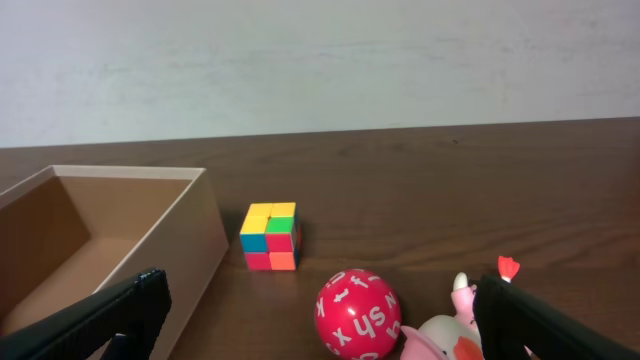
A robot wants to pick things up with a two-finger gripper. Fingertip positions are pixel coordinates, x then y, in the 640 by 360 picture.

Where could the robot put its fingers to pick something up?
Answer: [[477, 280], [525, 299]]

